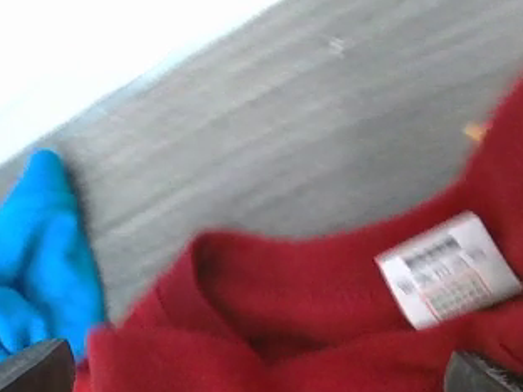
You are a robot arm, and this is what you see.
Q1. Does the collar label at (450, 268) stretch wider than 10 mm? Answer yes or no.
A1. Yes.

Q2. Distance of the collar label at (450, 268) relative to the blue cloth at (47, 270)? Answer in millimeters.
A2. approx 135 mm

